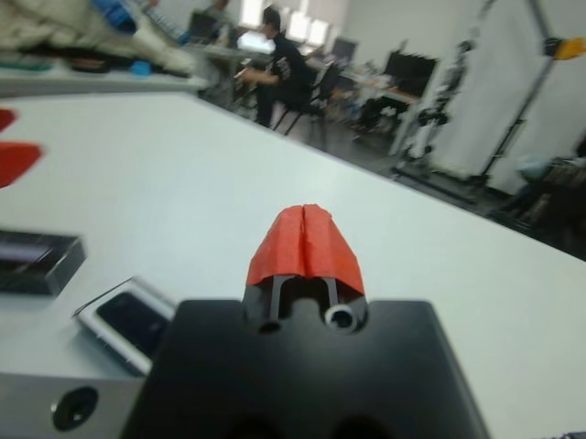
I need the depth offset of the surface at (446, 132) relative to the surface at (60, 220), please. Give it in m. Leave out the unit.
2.87
Looking at this photo, would you say the surface at (466, 74) is nearer to the camera than the surface at (408, 80)? (Y/N)
Y
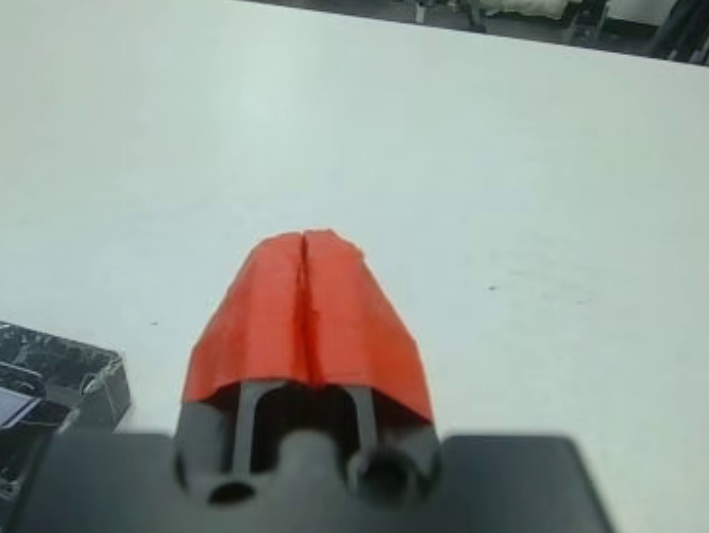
Looking at this photo, would you say the surface at (605, 12) is nearer to the camera than the surface at (542, 298)? (Y/N)
N
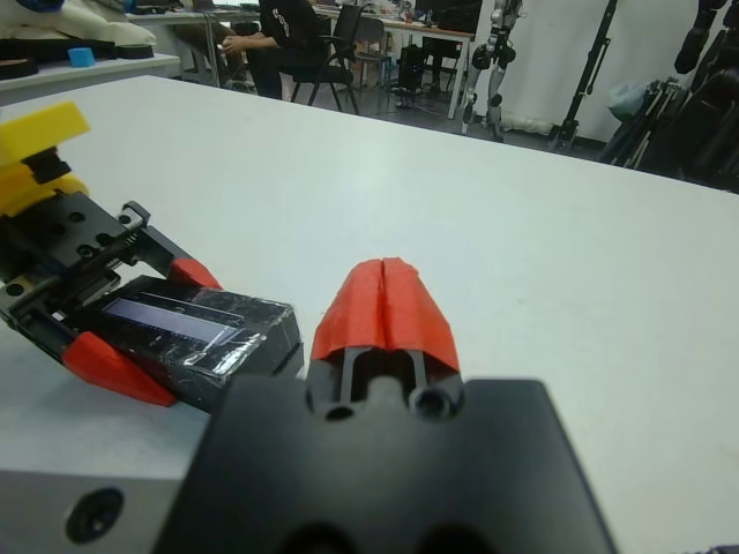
Looking at this photo, would you say the surface at (95, 97) is nearer to the camera than the surface at (171, 197)? (Y/N)
N
